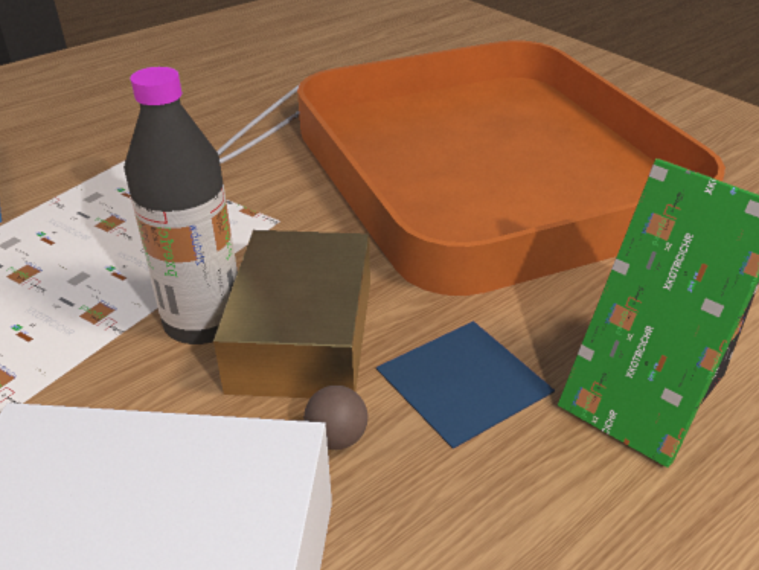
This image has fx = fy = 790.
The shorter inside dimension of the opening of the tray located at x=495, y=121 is 31.7 cm.
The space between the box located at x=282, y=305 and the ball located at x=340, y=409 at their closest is 1.5 cm.
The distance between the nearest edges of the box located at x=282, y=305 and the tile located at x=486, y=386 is 1.3 cm.
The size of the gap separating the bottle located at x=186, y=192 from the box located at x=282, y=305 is 0.4 cm.
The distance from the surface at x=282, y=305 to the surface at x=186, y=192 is 10.3 cm.
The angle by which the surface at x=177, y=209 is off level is 90°.
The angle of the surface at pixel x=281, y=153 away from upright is 90°.
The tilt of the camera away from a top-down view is 52°.
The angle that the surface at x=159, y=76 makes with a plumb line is 89°.
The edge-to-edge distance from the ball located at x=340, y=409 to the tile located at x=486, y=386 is 4.1 cm.
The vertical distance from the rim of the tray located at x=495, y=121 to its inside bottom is 4.5 cm.
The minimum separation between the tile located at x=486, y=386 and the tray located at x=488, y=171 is 3.5 cm.
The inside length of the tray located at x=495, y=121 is 36.3 cm.
